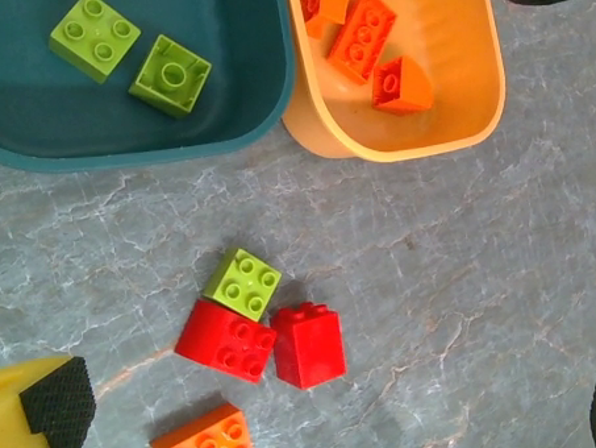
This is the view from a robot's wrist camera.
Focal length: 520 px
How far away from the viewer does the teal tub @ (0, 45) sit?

The photo places the teal tub @ (0, 45) at a depth of 260 mm.

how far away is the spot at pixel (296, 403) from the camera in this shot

As far as I can tell, the spot at pixel (296, 403) is 336 mm from the camera.

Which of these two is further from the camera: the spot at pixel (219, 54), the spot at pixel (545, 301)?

Between the spot at pixel (219, 54) and the spot at pixel (545, 301), the one lying at greater depth is the spot at pixel (545, 301).

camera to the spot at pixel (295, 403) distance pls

The photo places the spot at pixel (295, 403) at a depth of 336 mm.

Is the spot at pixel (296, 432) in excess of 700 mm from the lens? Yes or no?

No

